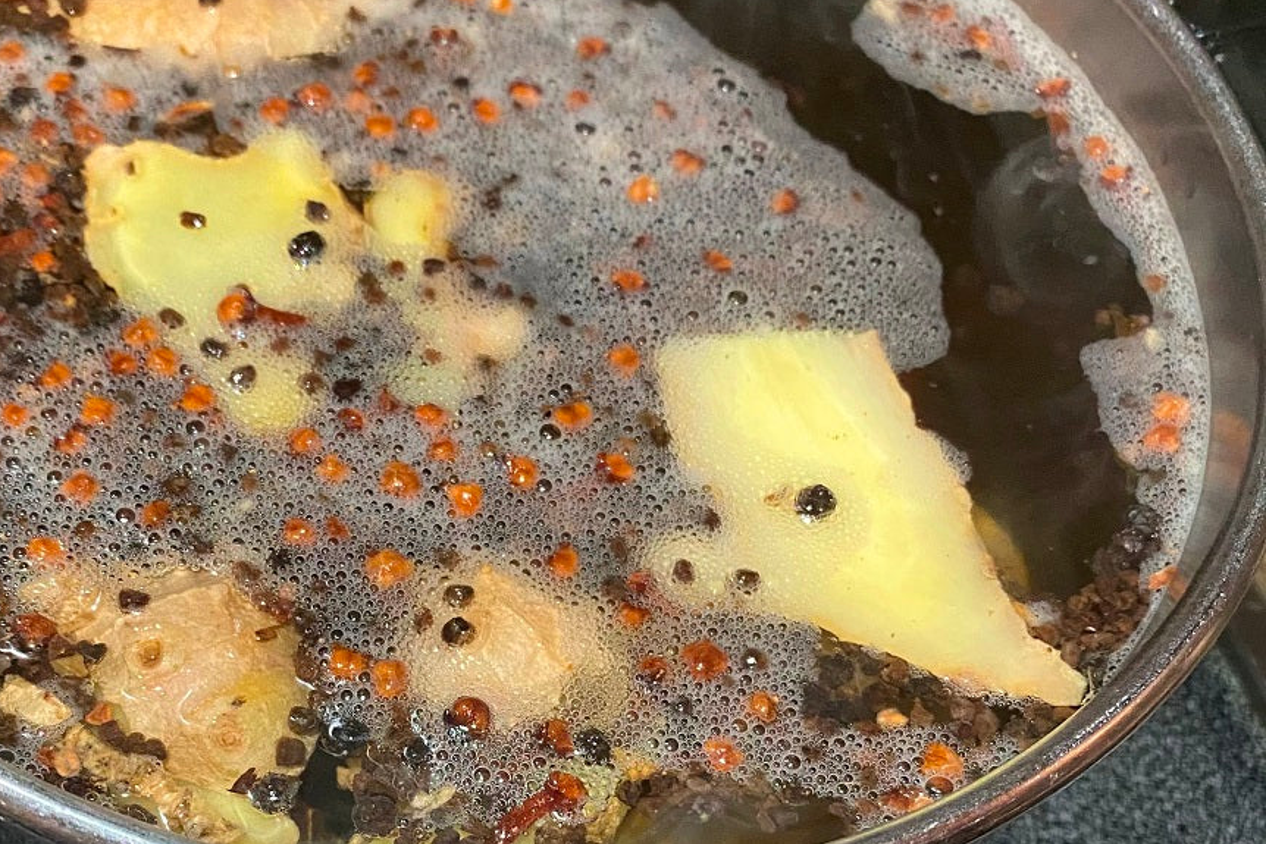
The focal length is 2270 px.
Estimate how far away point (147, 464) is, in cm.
27.1
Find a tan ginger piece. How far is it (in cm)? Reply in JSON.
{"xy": [234, 12], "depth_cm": 30.7}
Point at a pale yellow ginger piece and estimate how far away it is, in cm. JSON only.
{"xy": [260, 253], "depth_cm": 28.7}
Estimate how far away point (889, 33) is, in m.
0.320
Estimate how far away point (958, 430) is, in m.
0.284
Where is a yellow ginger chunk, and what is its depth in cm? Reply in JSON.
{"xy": [867, 524], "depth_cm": 27.1}
